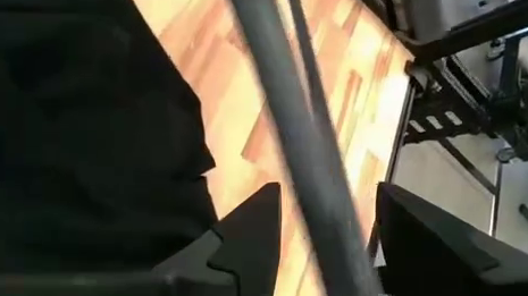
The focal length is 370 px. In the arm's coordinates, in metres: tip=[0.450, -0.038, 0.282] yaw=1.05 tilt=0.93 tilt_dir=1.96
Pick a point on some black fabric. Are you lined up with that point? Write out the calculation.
Black fabric: pixel (73, 159)
Going straight down, the gripper lands at: (134, 238)
Error right in the image ≈ -0.047 m
Error up in the image ≈ 0.049 m
Image right, in the arm's axes = (cos(yaw), sin(yaw)) = (cos(1.05), sin(1.05)) = (0.498, 0.867)
Image up, in the arm's axes = (-sin(yaw), cos(yaw)) = (-0.867, 0.498)
Move = error right * image right + error up * image up = -0.047 * (0.498, 0.867) + 0.049 * (-0.867, 0.498) = (-0.066, -0.016) m
Goal = tip + move = (0.450, -0.038) + (-0.066, -0.016) = (0.384, -0.054) m
Length of the move = sqrt((-0.066)^2 + (-0.016)^2) = 0.068 m
Lined up (within 0.02 m)? 0.068 >= 0.02, so no
